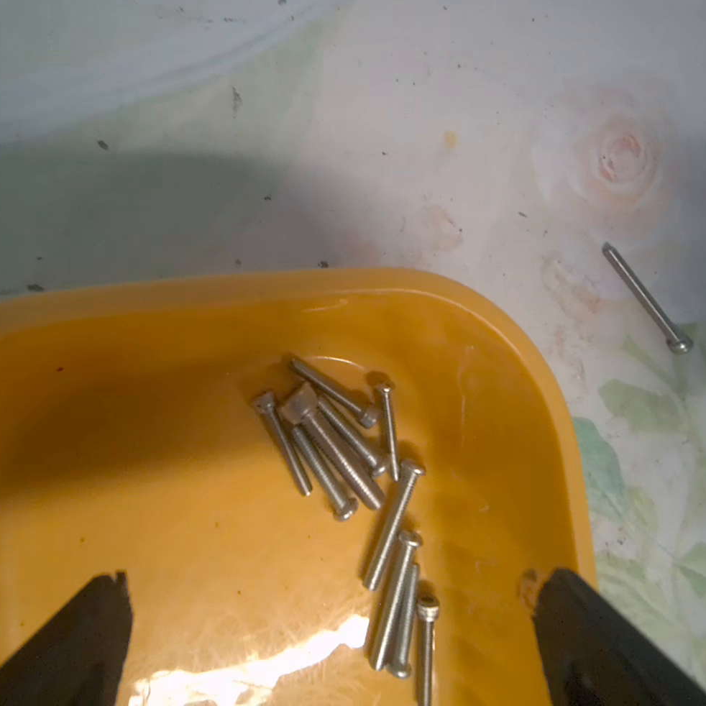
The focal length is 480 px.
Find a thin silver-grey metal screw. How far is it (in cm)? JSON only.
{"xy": [674, 336], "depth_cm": 21.4}
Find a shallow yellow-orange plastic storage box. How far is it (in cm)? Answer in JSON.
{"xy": [52, 446], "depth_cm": 14.2}
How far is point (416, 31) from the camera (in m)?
0.192
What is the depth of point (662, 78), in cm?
22.8
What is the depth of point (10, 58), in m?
0.150
